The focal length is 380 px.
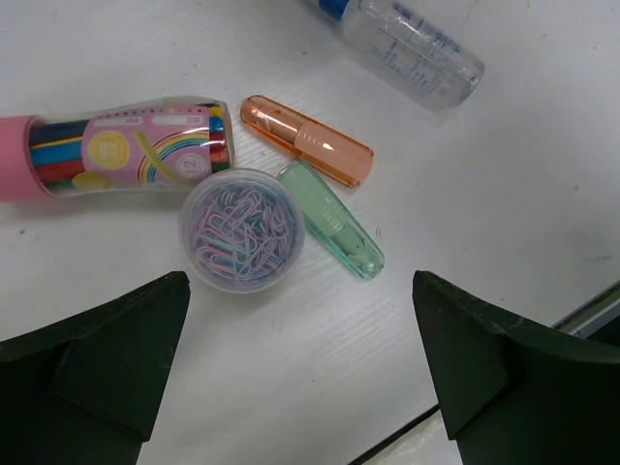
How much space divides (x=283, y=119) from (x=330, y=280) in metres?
0.101

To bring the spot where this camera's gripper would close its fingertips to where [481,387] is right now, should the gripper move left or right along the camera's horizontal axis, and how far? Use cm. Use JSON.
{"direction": "right", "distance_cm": 4.7}

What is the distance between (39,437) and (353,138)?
0.701 feet

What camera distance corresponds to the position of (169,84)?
227 millimetres

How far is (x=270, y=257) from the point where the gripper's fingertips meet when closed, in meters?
0.043

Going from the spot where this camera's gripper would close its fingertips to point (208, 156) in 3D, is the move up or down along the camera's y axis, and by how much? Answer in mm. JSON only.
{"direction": "up", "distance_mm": 56}

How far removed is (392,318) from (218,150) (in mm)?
146

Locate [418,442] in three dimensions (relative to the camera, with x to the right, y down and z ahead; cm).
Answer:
(6.8, 13.0, 23.9)

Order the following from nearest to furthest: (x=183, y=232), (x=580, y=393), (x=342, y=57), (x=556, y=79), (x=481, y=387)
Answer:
(x=580, y=393) < (x=481, y=387) < (x=183, y=232) < (x=342, y=57) < (x=556, y=79)

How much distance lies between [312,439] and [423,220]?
0.154m

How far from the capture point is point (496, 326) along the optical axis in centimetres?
8.7

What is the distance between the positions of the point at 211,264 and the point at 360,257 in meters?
0.090

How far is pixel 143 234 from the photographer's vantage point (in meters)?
0.221

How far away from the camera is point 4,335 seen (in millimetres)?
208

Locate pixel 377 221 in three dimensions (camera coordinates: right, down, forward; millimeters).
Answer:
(41, -11, 243)

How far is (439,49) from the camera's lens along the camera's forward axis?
0.731 feet

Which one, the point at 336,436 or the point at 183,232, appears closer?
the point at 183,232

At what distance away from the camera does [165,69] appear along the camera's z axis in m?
0.226

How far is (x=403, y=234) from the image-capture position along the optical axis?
9.63 inches

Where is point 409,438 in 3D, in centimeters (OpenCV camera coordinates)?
(6.1, 12.7, 23.9)

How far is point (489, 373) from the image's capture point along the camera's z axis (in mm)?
86

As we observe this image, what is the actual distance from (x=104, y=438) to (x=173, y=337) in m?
0.048

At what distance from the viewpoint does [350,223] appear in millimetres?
229

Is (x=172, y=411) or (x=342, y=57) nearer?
(x=172, y=411)

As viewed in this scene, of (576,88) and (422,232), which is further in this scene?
(576,88)

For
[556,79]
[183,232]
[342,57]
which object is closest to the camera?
[183,232]

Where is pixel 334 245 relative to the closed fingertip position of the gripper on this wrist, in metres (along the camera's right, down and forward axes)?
(0.019, -0.012, 0.079)
